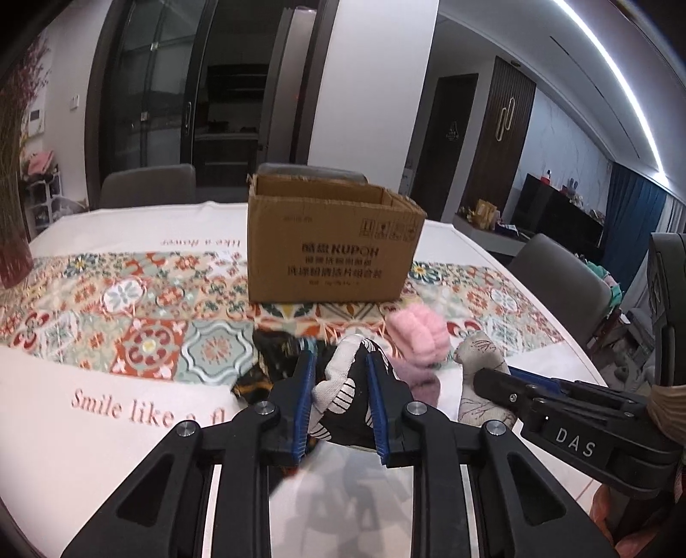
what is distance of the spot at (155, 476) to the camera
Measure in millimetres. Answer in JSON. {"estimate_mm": 43}
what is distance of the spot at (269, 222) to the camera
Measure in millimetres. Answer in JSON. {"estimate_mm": 293}
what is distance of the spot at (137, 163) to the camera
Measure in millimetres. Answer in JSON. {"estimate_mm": 1205}
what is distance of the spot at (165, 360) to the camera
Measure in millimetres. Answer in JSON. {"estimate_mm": 251}
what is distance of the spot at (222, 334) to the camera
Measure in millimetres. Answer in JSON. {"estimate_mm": 306}
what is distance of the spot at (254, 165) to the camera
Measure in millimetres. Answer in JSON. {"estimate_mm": 2998}
